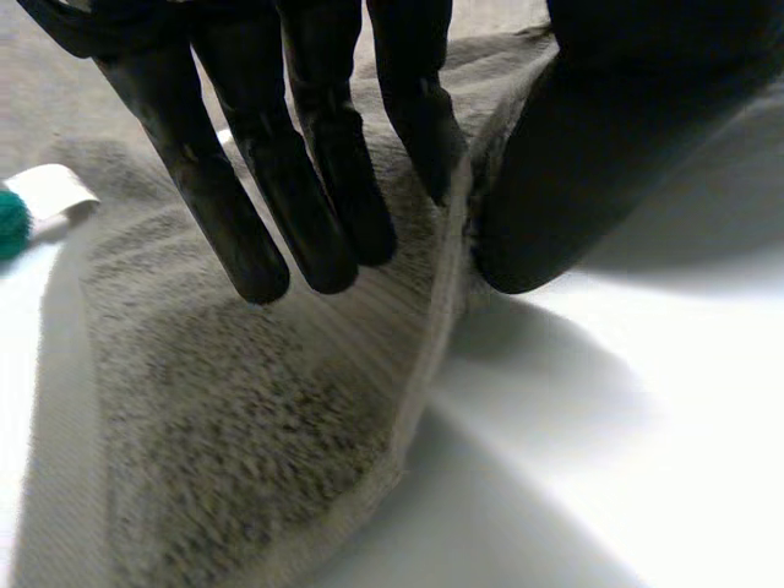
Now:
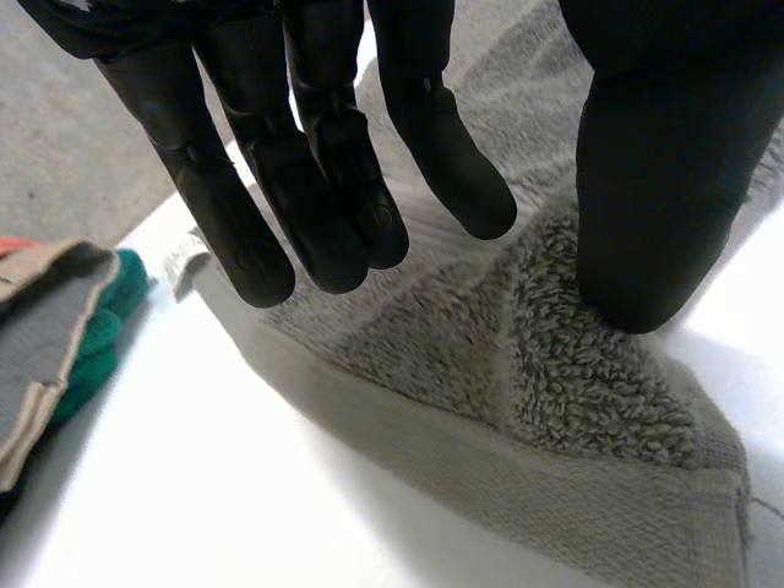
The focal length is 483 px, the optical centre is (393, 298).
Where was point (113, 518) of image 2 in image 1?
out of view
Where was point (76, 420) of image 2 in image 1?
out of view
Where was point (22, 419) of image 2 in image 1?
out of view
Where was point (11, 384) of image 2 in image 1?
out of view
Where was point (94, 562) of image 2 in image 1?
out of view
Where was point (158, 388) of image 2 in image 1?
out of view
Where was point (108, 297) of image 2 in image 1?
out of view
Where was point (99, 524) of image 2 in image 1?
out of view
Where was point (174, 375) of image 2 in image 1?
out of view
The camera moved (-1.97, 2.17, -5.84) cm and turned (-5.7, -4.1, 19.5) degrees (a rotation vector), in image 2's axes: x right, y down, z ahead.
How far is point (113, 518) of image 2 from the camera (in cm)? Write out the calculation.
Same point in image 1: out of view, so can't triangulate
Depth ~ 19.1 cm
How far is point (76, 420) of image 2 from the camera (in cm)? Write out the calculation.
Same point in image 1: out of view, so can't triangulate
Depth ~ 26.2 cm
